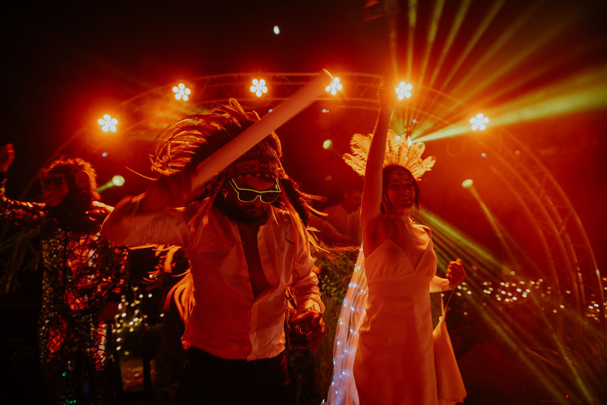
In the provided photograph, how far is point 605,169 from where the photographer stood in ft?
28.7

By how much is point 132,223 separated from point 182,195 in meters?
0.29

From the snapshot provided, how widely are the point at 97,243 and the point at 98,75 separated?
6696 mm

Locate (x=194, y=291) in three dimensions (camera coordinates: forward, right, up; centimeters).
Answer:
(179, -64, -52)

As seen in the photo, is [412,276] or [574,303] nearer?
[412,276]

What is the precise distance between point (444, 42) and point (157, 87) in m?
8.06

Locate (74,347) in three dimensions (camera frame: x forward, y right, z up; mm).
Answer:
(2994, -2241, -1422)

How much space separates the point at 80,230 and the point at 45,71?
6567mm

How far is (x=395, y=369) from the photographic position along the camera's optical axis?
2.18 m

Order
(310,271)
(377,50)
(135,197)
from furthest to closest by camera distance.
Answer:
1. (377,50)
2. (310,271)
3. (135,197)

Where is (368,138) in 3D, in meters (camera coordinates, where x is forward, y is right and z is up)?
(3.04, 0.65, 0.64)

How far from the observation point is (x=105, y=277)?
10.3 feet

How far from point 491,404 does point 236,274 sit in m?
4.79

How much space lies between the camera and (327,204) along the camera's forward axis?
8.49m

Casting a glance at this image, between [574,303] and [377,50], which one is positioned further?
[377,50]

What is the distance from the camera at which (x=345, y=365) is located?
107 inches

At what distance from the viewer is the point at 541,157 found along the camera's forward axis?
9.34 meters

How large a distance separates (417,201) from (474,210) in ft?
26.4

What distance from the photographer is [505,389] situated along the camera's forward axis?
4836 millimetres

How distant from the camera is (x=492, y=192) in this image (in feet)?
31.8

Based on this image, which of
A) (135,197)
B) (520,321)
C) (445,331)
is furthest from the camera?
(520,321)

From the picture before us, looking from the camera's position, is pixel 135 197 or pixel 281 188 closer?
pixel 135 197

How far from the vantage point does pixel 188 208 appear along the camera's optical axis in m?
1.83
